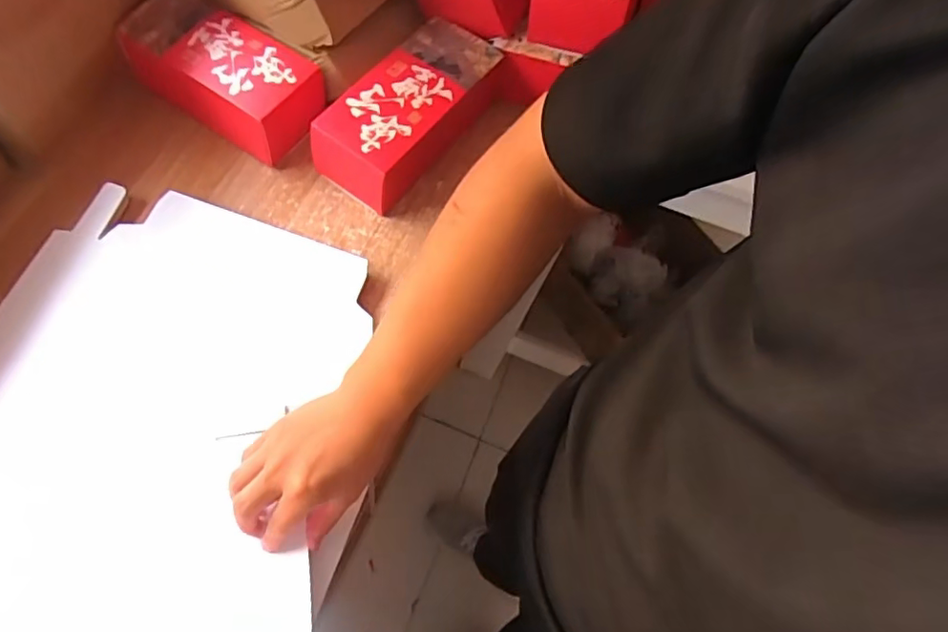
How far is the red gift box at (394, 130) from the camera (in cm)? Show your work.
Edge pixels: (476, 36), (336, 185)
Actual span ≈ 20.7 cm
Span in pixels = √((476 − 336)² + (185 − 36)²) = 204 px
Focal length ≈ 580 px
Depth = focal length × actual span / span in pixels = 580 × 20.7 / 204 = 58.9 cm
